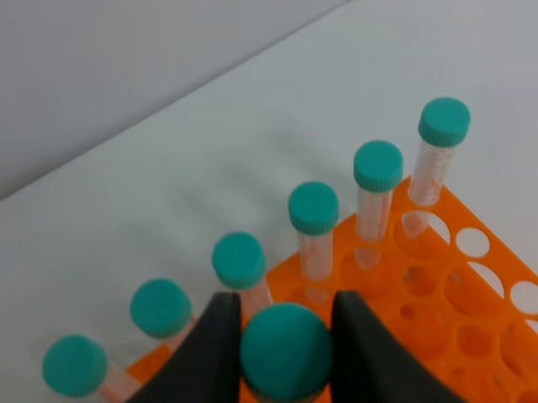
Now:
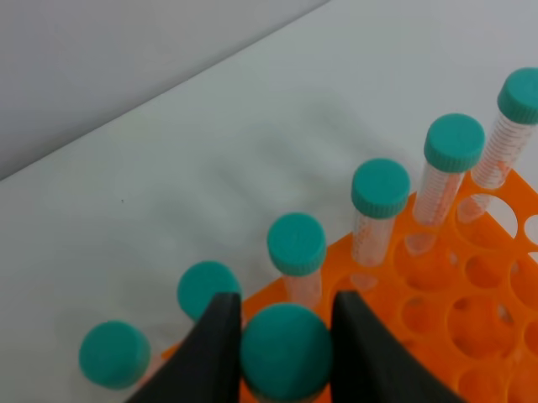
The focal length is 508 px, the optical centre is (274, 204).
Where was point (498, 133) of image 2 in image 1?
[423, 156]
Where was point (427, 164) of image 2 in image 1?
[358, 186]
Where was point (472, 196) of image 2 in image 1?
[411, 213]
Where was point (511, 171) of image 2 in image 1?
[443, 189]
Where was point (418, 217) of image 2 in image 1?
[360, 233]
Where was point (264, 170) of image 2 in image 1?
[229, 195]
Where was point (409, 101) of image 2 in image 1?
[363, 127]
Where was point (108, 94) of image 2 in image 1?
[81, 130]
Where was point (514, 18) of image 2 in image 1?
[459, 47]
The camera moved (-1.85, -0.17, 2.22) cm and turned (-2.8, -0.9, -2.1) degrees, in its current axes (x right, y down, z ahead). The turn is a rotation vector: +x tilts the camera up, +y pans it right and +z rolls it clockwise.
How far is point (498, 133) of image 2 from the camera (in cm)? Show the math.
Same point in image 1: (423, 156)
Lens distortion: small
Without the rotation = (423, 156) rotated by (2.8, 0.9, 2.1) degrees = (435, 136)
Parallax in x = 435 - 498 = -63 px
Pixels from centre = 435 - 274 = 161 px
Depth = (focal length * move right - pixels from centre * move ahead) / parallax = (508 * (-1.85) - 161 * 2.22) / (-63) = (-939.8 - 357.42) / (-63) = -1297.22 / (-63) = 20.6 cm
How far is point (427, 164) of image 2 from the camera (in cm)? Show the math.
Same point in image 1: (358, 186)
Lens distortion: small
Without the rotation = (358, 186) rotated by (2.8, 0.9, 2.1) degrees = (368, 164)
Parallax in x = 368 - 427 = -59 px
Pixels from centre = 368 - 274 = 94 px
Depth = (focal length * move right - pixels from centre * move ahead) / parallax = (508 * (-1.85) - 94 * 2.22) / (-59) = (-939.8 - 208.68) / (-59) = -1148.48 / (-59) = 19.5 cm
